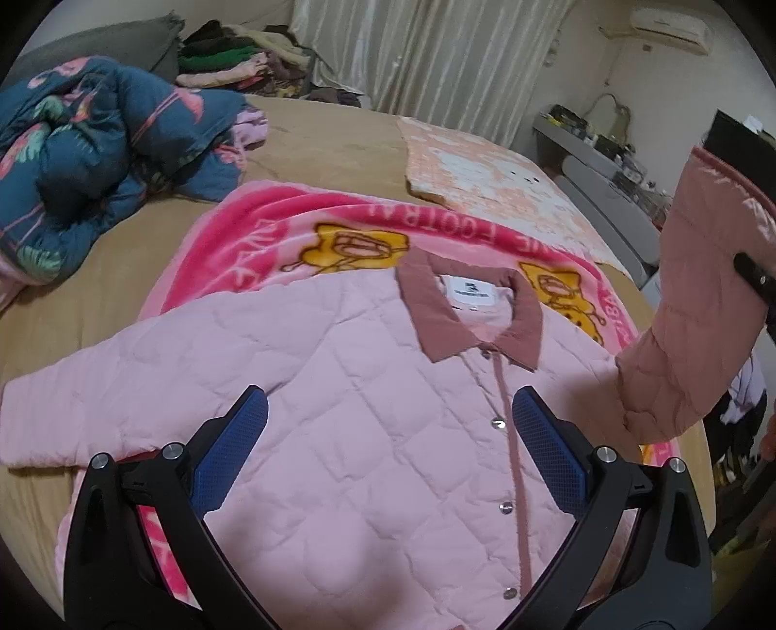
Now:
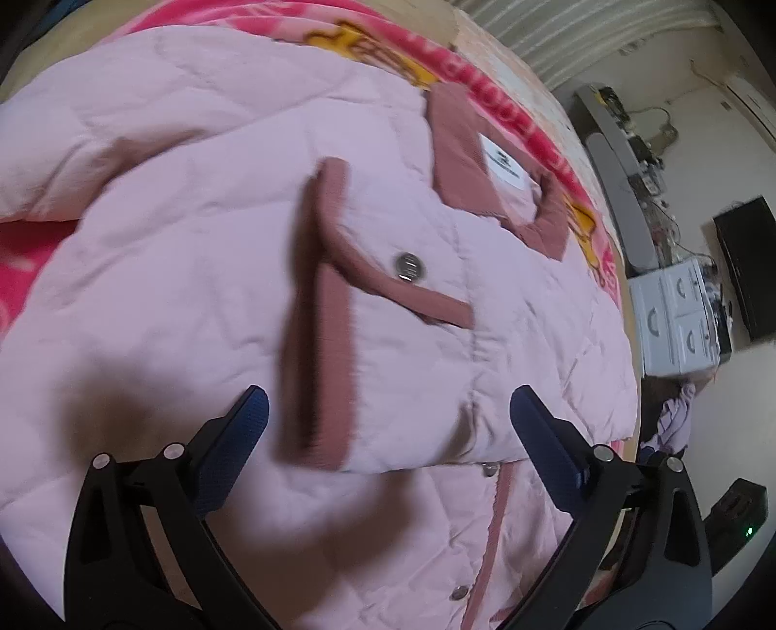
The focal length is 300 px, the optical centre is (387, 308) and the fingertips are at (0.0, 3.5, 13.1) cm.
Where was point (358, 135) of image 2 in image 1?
[364, 343]
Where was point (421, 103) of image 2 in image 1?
[396, 287]
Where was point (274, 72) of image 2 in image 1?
[299, 319]
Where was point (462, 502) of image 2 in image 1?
[488, 531]
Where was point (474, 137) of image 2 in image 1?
[439, 297]
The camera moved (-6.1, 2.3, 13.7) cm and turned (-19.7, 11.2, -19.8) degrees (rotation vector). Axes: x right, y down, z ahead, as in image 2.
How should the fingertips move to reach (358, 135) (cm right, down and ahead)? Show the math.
Match in image 1: (364, 343)
Lens distortion: too large to triangulate
Depth by eye ≈ 17.7 cm
Right of the camera ≈ -2.0 cm
Down from the camera ≈ -11.7 cm
Offset = (right, down, depth) - fingertips = (-2.0, -11.7, 17.7) - (0.0, 3.5, 13.1) = (-2.0, -15.2, 4.6) cm
Between the fingers? no
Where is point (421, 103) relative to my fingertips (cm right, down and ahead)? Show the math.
Match in image 1: (396, 287)
Lens distortion: too large to triangulate
Depth by eye ≈ 22.7 cm
Right of the camera ≈ 3.1 cm
Down from the camera ≈ -18.8 cm
Offset = (right, down, depth) - fingertips = (3.1, -18.8, 22.7) - (0.0, 3.5, 13.1) = (3.1, -22.3, 9.6) cm
Between the fingers? no
